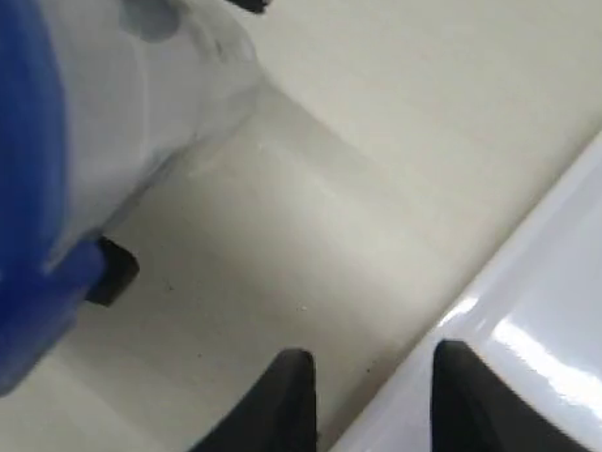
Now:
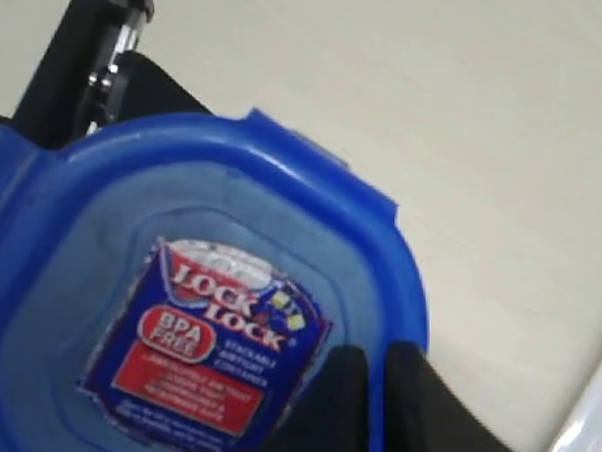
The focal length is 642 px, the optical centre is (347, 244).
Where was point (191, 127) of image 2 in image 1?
out of view
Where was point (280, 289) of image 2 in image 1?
out of view
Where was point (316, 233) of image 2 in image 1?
out of view
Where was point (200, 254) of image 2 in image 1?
out of view
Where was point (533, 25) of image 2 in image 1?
out of view
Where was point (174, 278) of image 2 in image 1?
out of view
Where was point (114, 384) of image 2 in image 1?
out of view
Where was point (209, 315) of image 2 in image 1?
out of view
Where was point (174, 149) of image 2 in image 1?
out of view
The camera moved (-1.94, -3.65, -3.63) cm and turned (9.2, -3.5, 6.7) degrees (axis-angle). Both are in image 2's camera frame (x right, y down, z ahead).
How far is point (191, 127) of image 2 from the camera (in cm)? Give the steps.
Same point in image 1: out of view, so can't triangulate
Depth ~ 11.4 cm
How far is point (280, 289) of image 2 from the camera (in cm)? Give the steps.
Same point in image 1: out of view, so can't triangulate
Depth ~ 11.7 cm
